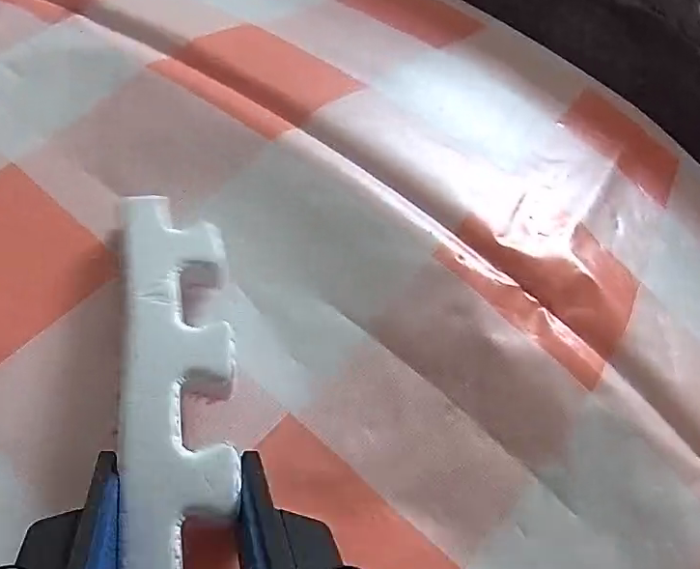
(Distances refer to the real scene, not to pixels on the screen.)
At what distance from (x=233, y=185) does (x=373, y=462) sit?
85mm

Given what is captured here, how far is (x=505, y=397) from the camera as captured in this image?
0.15 meters

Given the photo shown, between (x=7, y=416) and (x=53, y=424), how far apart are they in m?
0.01

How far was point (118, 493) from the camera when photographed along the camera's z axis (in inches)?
3.85

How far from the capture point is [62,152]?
6.43 inches

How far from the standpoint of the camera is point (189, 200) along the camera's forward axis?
0.527ft

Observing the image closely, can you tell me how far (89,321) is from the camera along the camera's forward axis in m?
0.14

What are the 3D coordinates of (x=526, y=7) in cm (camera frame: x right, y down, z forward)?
(10.5, -14.8, 29.2)

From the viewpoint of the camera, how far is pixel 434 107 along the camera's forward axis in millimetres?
209

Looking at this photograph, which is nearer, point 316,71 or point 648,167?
point 316,71

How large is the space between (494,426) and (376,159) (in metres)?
0.09

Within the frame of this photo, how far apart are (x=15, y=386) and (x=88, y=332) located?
0.02 meters

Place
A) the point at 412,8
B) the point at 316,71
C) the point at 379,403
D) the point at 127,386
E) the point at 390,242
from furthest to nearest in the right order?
the point at 412,8
the point at 316,71
the point at 390,242
the point at 379,403
the point at 127,386

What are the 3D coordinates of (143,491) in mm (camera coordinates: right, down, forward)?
(-37, 38, 100)

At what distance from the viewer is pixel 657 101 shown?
0.903 feet

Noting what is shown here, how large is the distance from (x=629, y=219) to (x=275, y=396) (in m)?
0.15

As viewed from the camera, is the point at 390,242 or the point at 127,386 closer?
the point at 127,386

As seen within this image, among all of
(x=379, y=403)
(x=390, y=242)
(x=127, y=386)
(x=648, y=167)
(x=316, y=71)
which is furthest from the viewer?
(x=648, y=167)

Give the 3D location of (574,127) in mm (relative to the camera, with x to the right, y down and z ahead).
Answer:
(98, -65, 234)

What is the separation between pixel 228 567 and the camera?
0.11m

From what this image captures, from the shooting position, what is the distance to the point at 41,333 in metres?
0.13

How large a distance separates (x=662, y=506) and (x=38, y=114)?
222 millimetres

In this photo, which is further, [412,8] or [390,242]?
[412,8]
